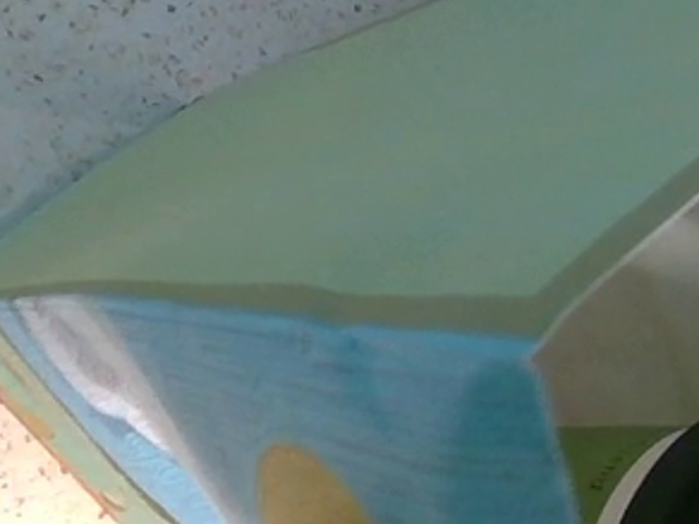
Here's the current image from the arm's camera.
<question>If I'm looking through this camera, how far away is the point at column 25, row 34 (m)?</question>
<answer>~0.299 m</answer>
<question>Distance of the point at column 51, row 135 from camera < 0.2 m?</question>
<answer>nope</answer>
